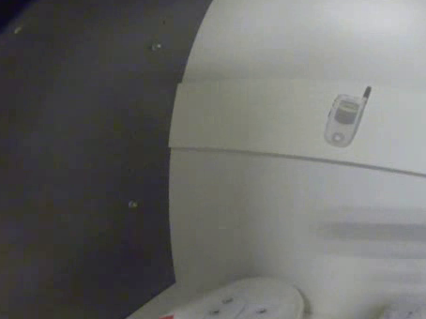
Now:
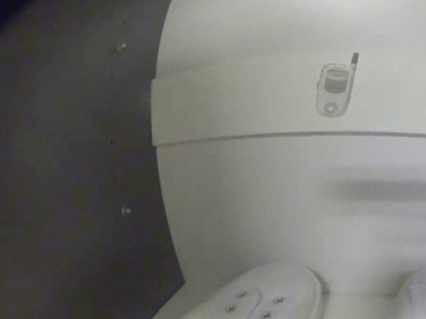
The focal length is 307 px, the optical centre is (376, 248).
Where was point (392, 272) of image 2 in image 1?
[375, 301]
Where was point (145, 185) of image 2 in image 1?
[155, 184]
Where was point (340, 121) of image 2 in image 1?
[344, 151]
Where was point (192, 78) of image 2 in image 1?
[216, 89]
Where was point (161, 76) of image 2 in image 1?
[187, 82]
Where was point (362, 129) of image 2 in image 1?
[365, 162]
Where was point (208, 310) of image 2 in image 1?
[194, 309]
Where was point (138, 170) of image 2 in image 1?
[150, 169]
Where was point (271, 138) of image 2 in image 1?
[279, 159]
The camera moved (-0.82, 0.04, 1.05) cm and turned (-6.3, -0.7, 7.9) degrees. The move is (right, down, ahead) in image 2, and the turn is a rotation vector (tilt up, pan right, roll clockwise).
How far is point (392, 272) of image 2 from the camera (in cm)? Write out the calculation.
Match in image 1: (375, 301)
Lens distortion: too large to triangulate
Estimated depth: about 26.5 cm
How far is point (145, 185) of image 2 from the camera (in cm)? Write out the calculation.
Match in image 1: (155, 184)
Lens distortion: too large to triangulate
Estimated depth: about 20.6 cm
